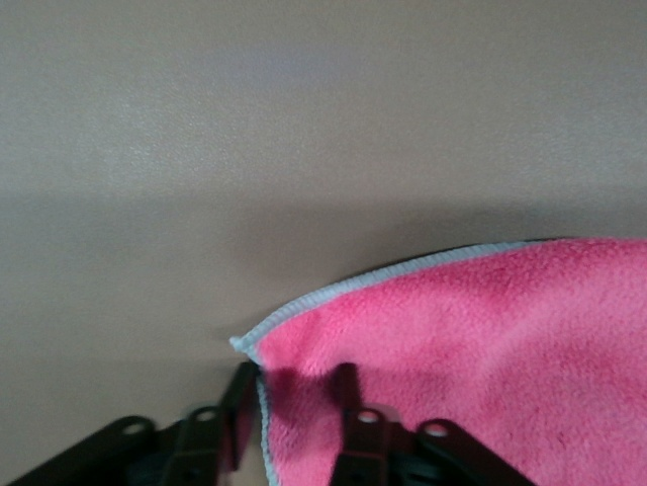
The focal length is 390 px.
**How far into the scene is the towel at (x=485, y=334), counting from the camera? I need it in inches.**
Looks like 5.6 in.

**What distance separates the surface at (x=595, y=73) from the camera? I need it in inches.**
It's 5.5 in away.

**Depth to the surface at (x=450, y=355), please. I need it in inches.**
5.8 in from the camera.

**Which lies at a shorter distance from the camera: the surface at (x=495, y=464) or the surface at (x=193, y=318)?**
The surface at (x=495, y=464), I think.

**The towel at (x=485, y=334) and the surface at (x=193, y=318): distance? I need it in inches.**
I get 4.4 in.

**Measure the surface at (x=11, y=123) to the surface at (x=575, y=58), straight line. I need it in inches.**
Around 8.3 in.

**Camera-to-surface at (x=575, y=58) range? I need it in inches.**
Somewhere near 5.5 in.

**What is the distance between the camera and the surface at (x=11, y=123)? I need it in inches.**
5.8 in or so.

